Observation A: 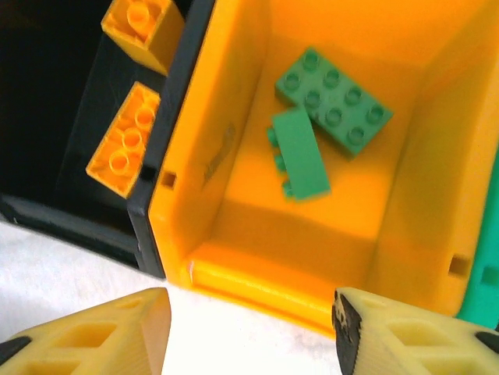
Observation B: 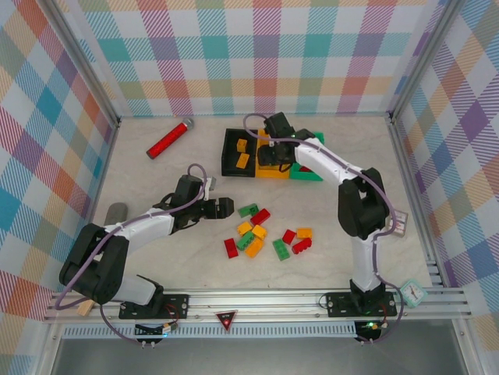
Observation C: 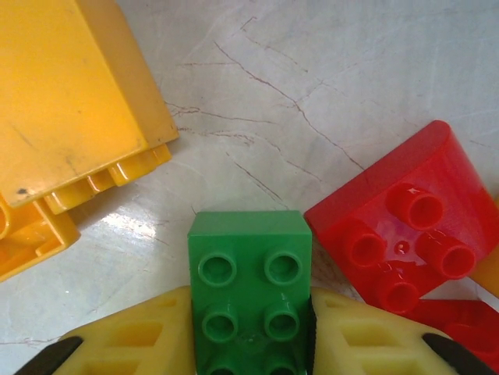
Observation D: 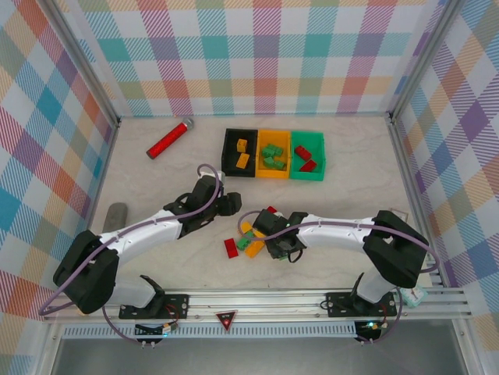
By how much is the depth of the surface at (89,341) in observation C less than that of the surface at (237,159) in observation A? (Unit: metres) 0.137 m.
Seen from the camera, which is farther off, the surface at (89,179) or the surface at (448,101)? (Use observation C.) The surface at (448,101).
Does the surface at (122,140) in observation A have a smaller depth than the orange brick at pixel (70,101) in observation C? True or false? False.
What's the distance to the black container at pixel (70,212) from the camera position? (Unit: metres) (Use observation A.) Approx. 0.178 m.
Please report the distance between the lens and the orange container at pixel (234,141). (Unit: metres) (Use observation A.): Approx. 0.184 m.
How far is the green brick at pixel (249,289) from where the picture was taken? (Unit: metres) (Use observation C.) Approx. 0.080 m.
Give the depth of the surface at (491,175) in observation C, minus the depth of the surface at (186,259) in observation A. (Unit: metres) -0.061 m.
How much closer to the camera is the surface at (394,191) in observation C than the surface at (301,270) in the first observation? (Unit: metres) 0.113 m.
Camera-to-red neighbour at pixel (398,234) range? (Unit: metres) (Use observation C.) Approx. 0.078 m.
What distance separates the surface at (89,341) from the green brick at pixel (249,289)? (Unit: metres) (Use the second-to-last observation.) Approx. 0.038 m.
